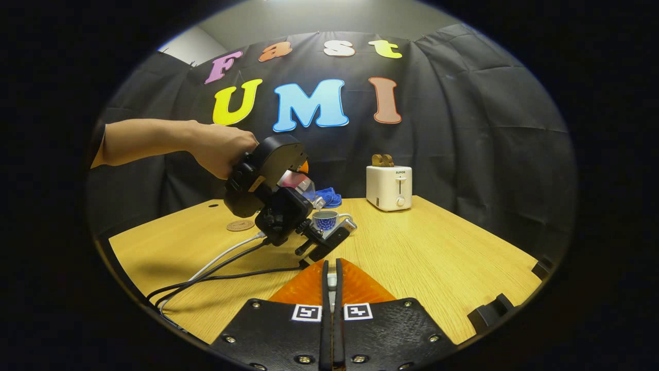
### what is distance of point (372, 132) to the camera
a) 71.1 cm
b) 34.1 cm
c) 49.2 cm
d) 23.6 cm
a

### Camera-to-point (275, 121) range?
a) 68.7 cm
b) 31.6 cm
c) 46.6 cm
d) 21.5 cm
a

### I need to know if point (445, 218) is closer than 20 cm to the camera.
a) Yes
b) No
b

